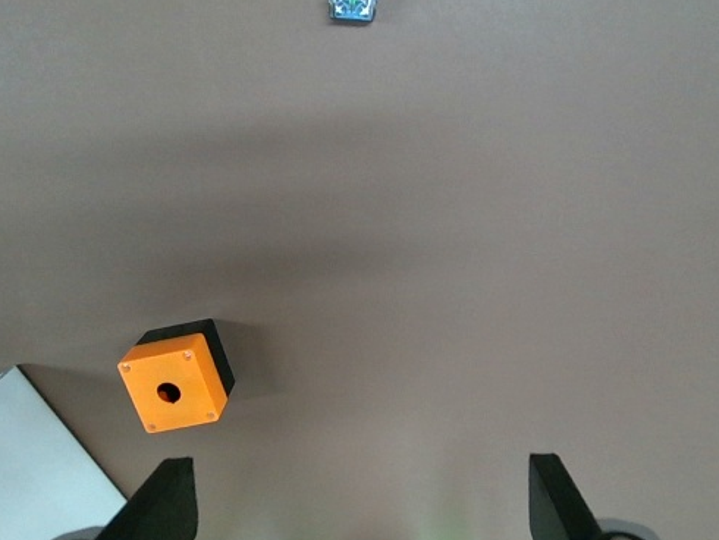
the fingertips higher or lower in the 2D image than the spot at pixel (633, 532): Higher.
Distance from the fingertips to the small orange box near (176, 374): 15.6 inches.
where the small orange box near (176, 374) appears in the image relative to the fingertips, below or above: Above.
